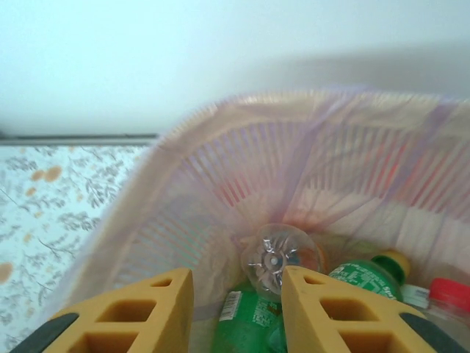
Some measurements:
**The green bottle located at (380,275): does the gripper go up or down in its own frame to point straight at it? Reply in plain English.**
The gripper should go down.

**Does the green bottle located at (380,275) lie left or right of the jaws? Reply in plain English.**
My answer: right.

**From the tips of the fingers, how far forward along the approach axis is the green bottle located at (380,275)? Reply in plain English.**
106 mm.

